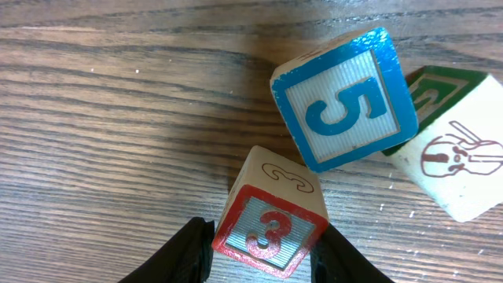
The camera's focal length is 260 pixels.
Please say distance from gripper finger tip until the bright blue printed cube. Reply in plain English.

The fingertips are 6.0 centimetres from the bright blue printed cube.

